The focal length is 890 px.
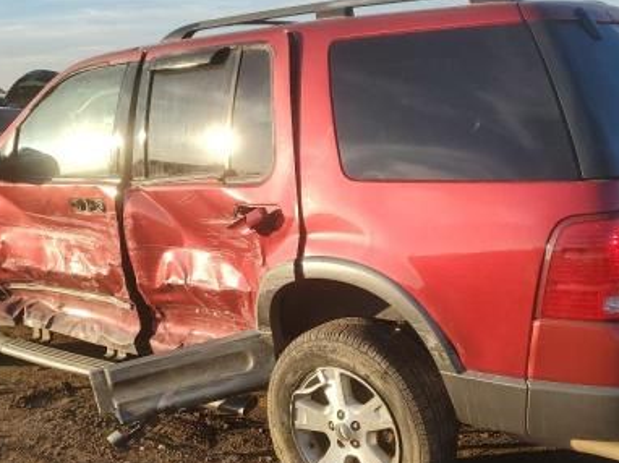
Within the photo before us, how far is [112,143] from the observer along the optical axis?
13.7ft

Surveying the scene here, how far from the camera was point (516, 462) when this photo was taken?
378 centimetres

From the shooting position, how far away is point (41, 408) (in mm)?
4677

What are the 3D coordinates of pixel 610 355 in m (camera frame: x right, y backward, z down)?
(0.92, -2.70, 0.38)

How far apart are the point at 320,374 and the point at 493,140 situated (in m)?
1.11

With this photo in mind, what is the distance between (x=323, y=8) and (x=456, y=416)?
70.8 inches

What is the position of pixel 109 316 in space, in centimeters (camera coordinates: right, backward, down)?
(-98, -438, 42)

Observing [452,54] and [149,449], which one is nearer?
[452,54]

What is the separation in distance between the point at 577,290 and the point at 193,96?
6.31 feet

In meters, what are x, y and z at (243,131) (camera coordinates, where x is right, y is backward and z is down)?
(-0.26, -3.62, -0.40)

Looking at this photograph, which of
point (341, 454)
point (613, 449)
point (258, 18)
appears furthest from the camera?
point (258, 18)

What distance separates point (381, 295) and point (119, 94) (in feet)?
5.91

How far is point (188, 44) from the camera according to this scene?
13.0 ft

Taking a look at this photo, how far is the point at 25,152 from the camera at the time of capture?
458cm

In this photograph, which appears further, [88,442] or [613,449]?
[88,442]

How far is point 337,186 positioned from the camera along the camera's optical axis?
325 cm

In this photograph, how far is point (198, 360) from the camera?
12.0ft

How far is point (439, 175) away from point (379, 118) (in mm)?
352

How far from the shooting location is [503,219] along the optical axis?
2826 mm

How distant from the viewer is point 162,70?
13.2ft

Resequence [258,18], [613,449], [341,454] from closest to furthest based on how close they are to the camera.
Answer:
[613,449] < [341,454] < [258,18]

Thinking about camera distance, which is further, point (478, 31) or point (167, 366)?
point (167, 366)

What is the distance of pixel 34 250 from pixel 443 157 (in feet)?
8.15
